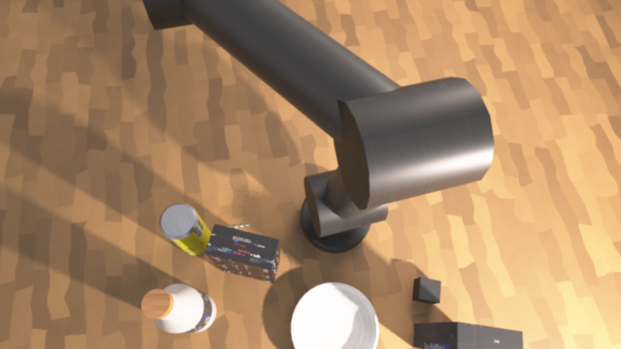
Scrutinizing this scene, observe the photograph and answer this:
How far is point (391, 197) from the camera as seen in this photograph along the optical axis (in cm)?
31.1

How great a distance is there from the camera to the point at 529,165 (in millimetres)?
784

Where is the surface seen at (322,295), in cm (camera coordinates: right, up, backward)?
(2.0, -19.6, -65.7)

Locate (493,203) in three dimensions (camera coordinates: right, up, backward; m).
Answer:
(0.339, -0.055, -0.749)

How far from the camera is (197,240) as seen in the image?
1.986 ft

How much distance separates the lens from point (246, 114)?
30.69 inches

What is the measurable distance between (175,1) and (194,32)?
0.452 m

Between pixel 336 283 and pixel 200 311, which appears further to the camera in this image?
pixel 336 283

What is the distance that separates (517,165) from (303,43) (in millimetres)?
601

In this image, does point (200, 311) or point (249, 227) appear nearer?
point (200, 311)

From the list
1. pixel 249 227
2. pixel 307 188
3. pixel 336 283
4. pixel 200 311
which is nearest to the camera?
pixel 200 311

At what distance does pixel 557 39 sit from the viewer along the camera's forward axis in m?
0.902

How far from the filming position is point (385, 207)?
572mm

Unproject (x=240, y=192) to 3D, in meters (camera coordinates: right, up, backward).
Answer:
(-0.124, -0.033, -0.723)

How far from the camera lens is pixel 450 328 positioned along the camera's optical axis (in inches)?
20.37

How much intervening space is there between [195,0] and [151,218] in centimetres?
41.7

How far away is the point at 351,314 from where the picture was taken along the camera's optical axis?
0.658 m

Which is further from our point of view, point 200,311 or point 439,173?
point 200,311

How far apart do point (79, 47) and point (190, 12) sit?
528 millimetres

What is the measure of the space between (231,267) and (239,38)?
1.137ft

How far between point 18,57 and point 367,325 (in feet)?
2.697

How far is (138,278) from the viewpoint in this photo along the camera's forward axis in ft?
2.161

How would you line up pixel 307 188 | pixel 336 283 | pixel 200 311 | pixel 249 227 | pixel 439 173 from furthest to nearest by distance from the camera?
pixel 249 227 > pixel 336 283 > pixel 307 188 > pixel 200 311 > pixel 439 173
